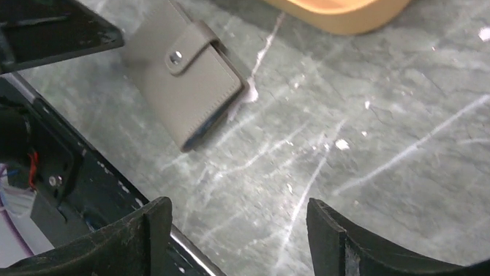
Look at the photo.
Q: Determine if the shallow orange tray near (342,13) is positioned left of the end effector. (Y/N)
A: N
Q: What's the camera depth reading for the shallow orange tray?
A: 0.162 m
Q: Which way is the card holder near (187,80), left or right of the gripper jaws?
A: Left
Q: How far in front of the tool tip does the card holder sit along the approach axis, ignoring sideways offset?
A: 0.125 m
